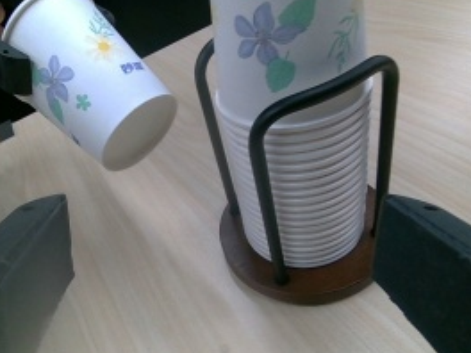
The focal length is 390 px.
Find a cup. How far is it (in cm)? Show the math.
Position in the image: (102, 97)
Endpoints: (20, 6), (146, 156)
Span in the image = sqrt((146 - 20)^2 + (156 - 6)^2) = 196 px
Actual span: about 9.8 cm
Depth = focal length * actual span / span in the image = 390 * 9.8 / 196 = 19.5 cm
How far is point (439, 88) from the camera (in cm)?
32.4
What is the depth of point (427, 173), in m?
0.27
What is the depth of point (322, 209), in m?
0.19
